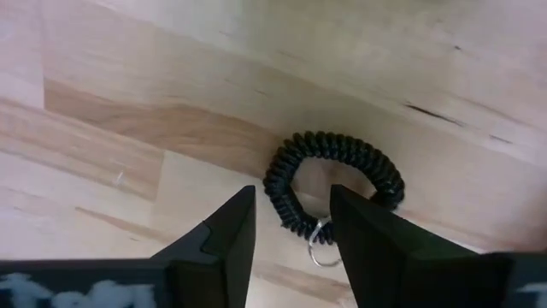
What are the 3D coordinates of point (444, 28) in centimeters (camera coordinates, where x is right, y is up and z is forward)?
(5.2, 3.8, 8.4)

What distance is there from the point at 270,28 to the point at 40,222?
0.141 metres

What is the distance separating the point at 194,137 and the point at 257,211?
4.3 cm

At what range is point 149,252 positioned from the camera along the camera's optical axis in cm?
14.0

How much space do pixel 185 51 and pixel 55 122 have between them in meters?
0.062

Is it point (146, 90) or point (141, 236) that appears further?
point (141, 236)

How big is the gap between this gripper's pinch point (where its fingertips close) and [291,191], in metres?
0.004

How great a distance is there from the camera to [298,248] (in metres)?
0.132

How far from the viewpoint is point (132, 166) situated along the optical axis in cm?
11.5

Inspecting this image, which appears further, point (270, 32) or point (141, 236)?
point (141, 236)

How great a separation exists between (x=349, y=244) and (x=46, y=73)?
12.0cm

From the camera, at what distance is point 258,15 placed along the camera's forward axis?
0.281 ft

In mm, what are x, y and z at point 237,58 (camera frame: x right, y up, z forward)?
(-12, 31, 92)

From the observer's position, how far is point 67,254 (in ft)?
0.471

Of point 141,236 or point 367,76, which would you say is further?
point 141,236

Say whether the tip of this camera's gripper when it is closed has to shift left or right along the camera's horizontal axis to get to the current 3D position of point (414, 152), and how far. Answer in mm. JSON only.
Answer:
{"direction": "right", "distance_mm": 43}

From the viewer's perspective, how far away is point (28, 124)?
0.108 m

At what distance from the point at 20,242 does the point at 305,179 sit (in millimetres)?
150

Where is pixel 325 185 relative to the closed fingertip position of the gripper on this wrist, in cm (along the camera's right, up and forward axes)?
(1.0, 0.5, 0.1)

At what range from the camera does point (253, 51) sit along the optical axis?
0.297 ft

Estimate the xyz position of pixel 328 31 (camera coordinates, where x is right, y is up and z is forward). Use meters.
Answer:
(0.018, 0.038, 0.086)

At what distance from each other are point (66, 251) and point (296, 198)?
0.125 meters

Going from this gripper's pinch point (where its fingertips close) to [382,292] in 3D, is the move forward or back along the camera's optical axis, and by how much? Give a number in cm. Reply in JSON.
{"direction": "back", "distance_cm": 3.9}

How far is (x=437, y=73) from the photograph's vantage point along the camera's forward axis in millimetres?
90

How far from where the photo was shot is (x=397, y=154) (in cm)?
10.5
